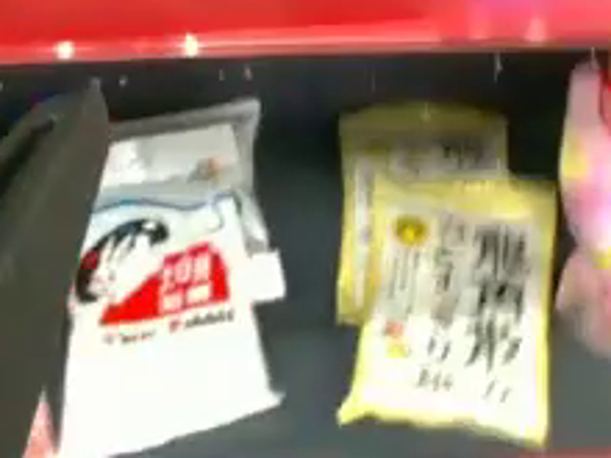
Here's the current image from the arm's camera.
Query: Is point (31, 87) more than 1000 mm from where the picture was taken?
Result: no
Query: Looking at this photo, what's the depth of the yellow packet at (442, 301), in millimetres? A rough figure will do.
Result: roughly 621 mm
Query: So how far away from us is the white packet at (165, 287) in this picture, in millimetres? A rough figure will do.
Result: roughly 626 mm
